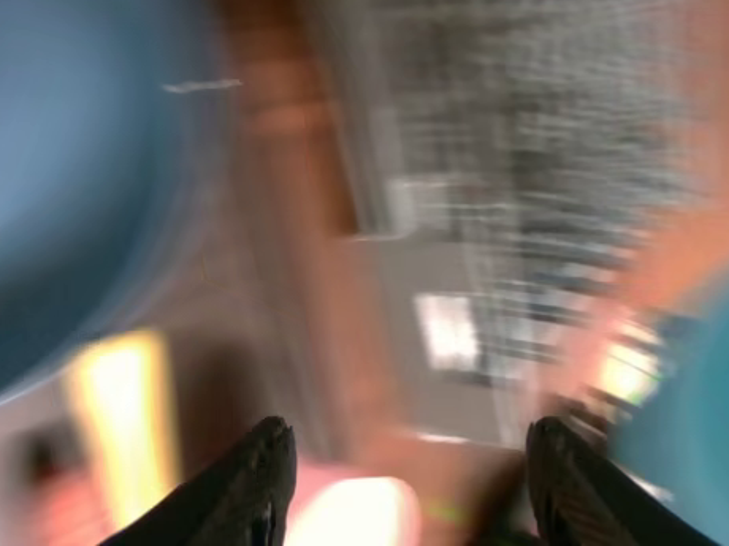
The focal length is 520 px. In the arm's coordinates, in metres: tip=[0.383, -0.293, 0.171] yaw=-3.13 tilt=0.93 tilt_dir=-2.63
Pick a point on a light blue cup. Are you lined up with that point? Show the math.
Light blue cup: pixel (46, 168)
Going straight down, the gripper lands at: (75, 323)
Offset right in the picture ≈ -0.009 m
Offset up in the picture ≈ 0.062 m
Picture right, in the arm's axes = (cos(yaw), sin(yaw)) = (cos(-3.13), sin(-3.13)) = (-1.000, -0.012)
Picture up, in the arm's axes = (-sin(yaw), cos(yaw)) = (0.012, -1.000)
Move = offset right × picture right + offset up × picture up = -0.009 × (-1.000, -0.012) + 0.062 × (0.012, -1.000) = (0.010, -0.062) m
New position = tip + move = (0.383, -0.293) + (0.010, -0.062) = (0.393, -0.355) m
Distance to move = √(0.010² + (-0.062)²) = 0.063 m
Lined up (within 0.02 m)? 0.063 ≥ 0.02, so no
